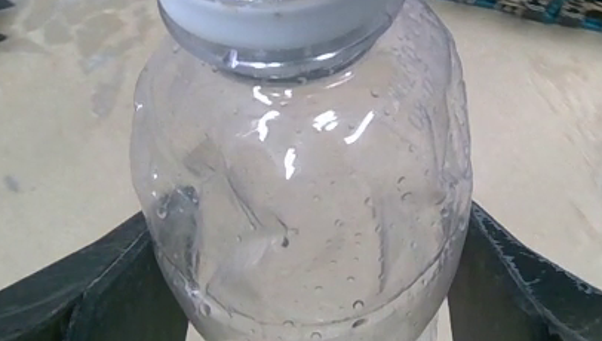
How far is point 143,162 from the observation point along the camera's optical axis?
0.102 m

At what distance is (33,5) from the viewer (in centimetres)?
36.8

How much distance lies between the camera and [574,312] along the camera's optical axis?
0.263 ft

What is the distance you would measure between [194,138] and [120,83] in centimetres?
28.3

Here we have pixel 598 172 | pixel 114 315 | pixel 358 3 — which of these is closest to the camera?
pixel 358 3

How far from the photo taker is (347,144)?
0.276ft

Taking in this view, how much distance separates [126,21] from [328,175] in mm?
311

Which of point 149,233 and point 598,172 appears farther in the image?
point 598,172

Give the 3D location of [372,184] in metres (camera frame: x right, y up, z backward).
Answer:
(0.010, -0.002, -0.088)

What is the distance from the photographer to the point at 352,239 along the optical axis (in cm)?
9.1

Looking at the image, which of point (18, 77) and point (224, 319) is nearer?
point (224, 319)

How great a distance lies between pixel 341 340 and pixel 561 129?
0.294 meters

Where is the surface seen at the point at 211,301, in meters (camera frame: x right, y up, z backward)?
(-0.014, -0.020, -0.104)

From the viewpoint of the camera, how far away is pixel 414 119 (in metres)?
0.089

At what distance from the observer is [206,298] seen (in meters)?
0.105

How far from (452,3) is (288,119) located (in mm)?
325

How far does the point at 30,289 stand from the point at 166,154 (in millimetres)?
26

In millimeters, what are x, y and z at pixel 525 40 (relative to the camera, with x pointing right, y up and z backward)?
(136, 78, -373)

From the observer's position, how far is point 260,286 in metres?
0.097

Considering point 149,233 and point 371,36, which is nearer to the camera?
point 371,36

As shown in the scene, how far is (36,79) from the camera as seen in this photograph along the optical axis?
0.354 m

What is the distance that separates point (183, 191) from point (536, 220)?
0.943 ft

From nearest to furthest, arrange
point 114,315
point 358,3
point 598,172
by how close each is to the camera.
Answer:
1. point 358,3
2. point 114,315
3. point 598,172
